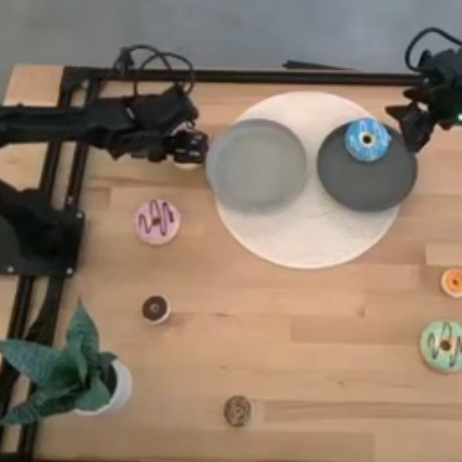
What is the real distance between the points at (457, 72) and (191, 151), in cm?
46.8
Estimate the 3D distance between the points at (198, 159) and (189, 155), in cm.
1.8
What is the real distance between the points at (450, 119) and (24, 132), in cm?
58.4
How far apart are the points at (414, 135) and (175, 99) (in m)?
0.372
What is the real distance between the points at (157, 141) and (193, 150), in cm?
7.8
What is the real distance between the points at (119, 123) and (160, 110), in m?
0.082
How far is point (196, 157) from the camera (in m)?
1.009
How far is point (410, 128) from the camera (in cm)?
80.3
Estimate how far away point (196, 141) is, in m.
1.011
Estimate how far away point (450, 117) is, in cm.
82.8
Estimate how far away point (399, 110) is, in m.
0.873
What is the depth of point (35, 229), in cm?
91.3
